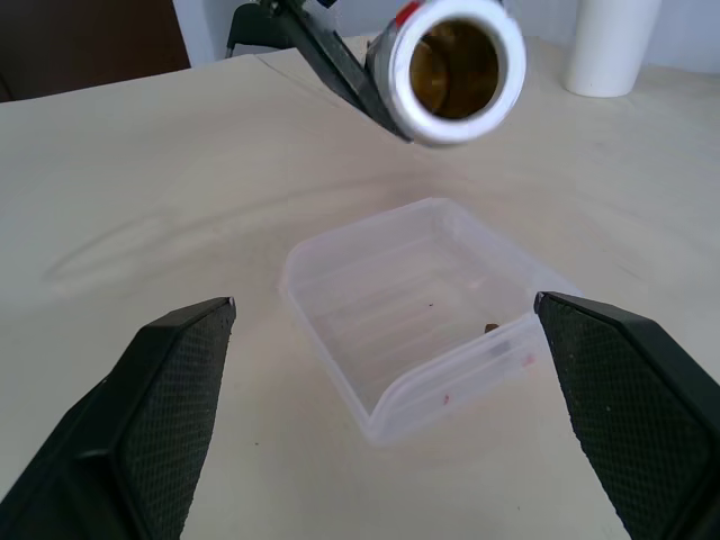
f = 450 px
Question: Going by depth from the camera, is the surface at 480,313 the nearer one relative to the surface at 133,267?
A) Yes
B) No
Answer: A) Yes

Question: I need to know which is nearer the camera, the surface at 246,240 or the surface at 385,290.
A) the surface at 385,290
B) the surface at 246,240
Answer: A) the surface at 385,290

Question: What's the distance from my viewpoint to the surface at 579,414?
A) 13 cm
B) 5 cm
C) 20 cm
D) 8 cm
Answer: D) 8 cm

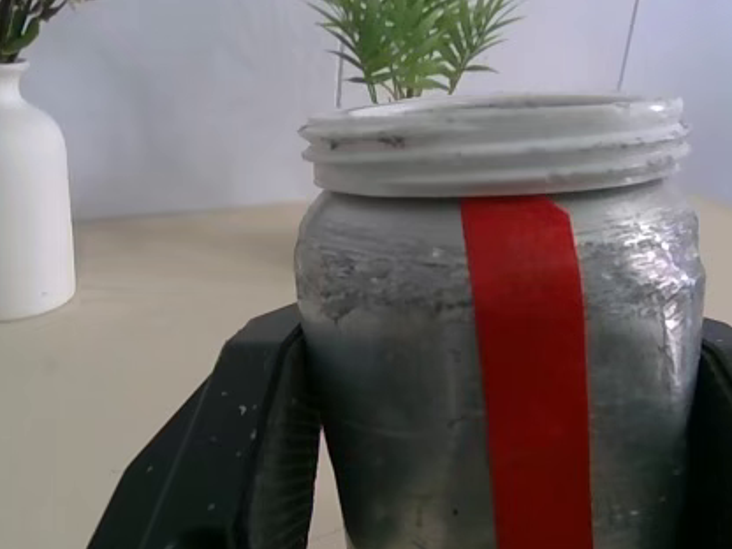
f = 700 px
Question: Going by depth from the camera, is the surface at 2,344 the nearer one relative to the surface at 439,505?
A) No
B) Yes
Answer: A) No

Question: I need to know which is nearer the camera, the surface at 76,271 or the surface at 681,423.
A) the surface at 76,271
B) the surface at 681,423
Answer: B) the surface at 681,423

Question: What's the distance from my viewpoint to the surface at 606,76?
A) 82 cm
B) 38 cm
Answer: A) 82 cm

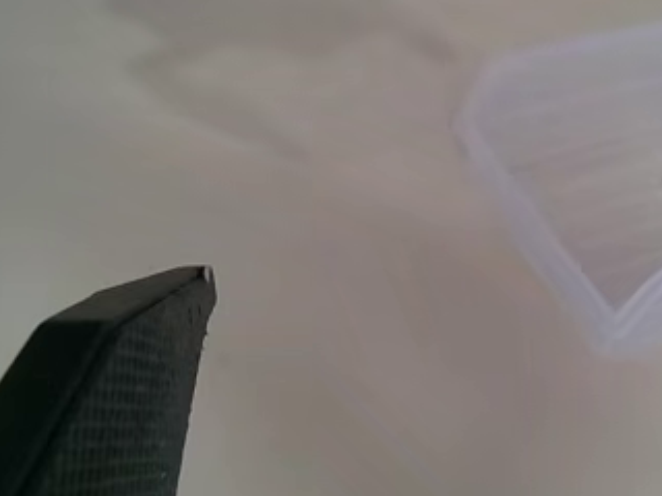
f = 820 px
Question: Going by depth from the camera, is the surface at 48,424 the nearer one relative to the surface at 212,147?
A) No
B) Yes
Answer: B) Yes

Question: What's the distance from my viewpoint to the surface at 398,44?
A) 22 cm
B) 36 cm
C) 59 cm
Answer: B) 36 cm

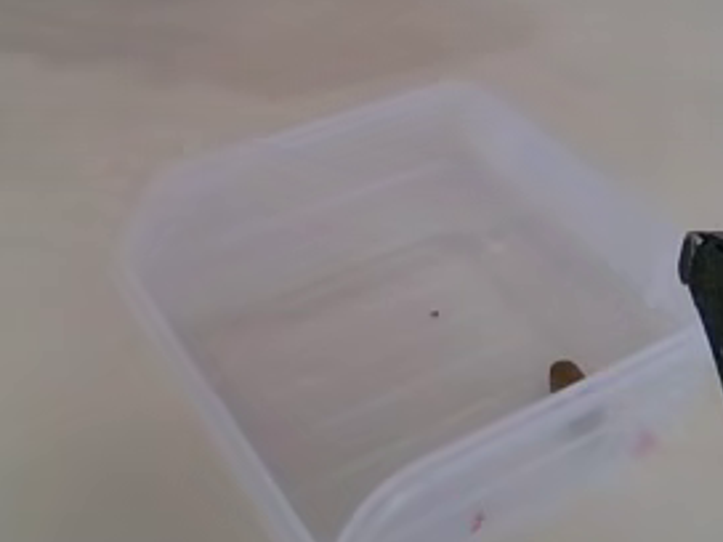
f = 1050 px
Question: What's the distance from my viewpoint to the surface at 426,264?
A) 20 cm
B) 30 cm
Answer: B) 30 cm

